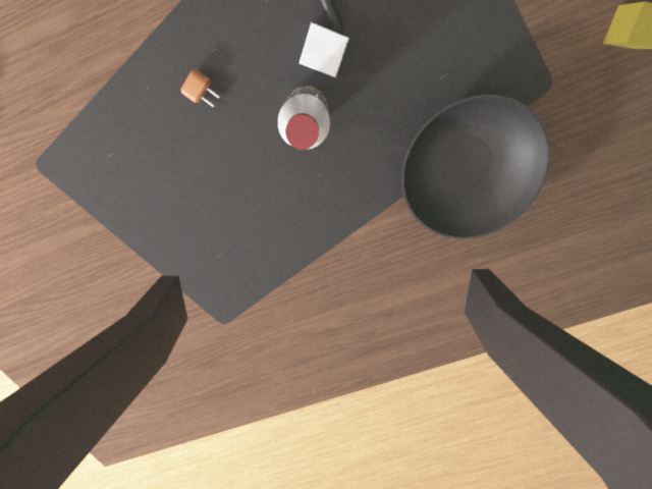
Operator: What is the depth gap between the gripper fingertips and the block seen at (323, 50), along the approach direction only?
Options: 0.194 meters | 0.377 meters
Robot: 0.377 meters
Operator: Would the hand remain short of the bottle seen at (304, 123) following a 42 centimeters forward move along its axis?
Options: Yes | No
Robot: No
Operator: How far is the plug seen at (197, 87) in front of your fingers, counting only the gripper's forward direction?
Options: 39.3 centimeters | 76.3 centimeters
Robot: 39.3 centimeters
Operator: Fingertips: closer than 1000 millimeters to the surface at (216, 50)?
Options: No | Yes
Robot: Yes
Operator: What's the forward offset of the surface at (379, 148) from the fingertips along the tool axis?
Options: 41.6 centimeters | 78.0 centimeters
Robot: 41.6 centimeters
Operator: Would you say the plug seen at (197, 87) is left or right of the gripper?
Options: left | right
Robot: left
